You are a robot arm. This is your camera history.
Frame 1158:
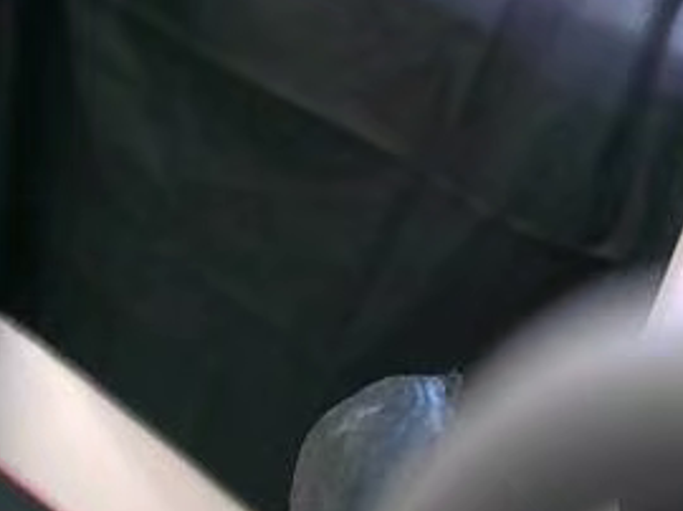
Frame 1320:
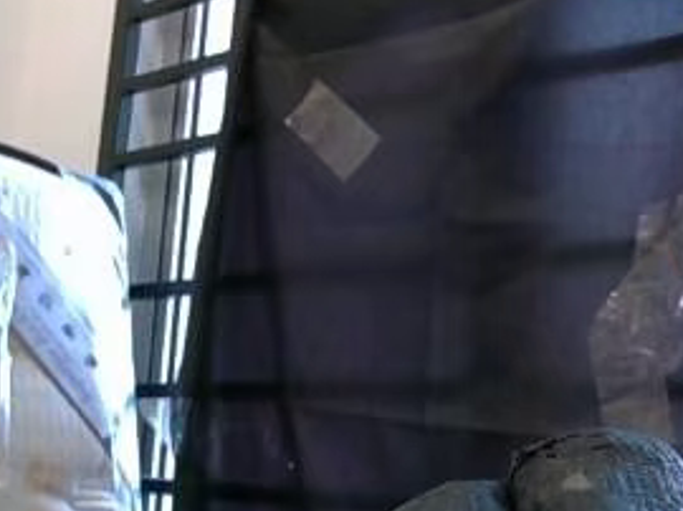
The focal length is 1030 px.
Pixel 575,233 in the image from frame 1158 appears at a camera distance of 77.8cm.
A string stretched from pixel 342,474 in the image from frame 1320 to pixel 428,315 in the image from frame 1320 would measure 16.4cm.
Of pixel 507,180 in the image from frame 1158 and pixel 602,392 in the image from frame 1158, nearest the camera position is pixel 602,392 in the image from frame 1158.
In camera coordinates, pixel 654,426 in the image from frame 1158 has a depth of 6.0cm.
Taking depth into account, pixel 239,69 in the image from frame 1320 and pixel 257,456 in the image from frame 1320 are 39.0cm apart.
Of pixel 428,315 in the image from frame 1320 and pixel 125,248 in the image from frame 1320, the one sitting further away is pixel 125,248 in the image from frame 1320.
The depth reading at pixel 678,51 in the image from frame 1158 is 72.2cm.
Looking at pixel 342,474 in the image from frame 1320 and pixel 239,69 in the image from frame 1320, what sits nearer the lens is pixel 342,474 in the image from frame 1320.
